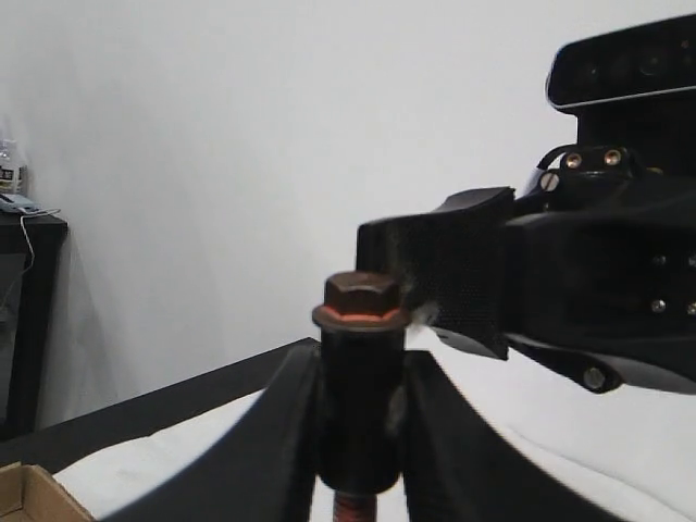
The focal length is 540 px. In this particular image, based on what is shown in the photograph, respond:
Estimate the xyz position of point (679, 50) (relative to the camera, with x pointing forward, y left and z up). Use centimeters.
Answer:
(17.6, -10.7, 6.1)

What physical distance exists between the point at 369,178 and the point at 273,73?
226 mm

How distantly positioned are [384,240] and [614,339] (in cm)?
6.7

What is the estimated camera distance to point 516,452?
0.078 meters

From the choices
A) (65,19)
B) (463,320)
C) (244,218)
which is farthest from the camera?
(65,19)

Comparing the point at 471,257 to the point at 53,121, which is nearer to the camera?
the point at 471,257

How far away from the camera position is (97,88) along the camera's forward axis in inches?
42.16

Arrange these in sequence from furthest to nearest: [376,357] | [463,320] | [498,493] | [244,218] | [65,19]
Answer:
[65,19] > [244,218] > [463,320] > [376,357] > [498,493]

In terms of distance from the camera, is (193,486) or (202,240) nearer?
(193,486)

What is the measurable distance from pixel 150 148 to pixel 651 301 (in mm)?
980

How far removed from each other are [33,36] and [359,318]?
1.368 m

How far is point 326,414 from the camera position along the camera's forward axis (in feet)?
0.347

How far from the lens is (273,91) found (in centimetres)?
80.3

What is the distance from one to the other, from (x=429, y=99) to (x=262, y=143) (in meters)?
0.289

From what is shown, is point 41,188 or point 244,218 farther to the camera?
point 41,188

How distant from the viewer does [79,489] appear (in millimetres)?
482

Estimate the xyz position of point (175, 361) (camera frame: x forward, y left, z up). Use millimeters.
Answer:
(1028, 330, -236)

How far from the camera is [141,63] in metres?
0.979

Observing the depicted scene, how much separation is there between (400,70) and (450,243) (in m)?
0.573

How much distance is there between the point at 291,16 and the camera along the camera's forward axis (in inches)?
30.02

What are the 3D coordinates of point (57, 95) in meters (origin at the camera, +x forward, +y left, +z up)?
(1.163, 0.626, 0.306)

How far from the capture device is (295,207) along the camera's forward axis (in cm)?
80.9

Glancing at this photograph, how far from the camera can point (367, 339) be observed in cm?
10.0
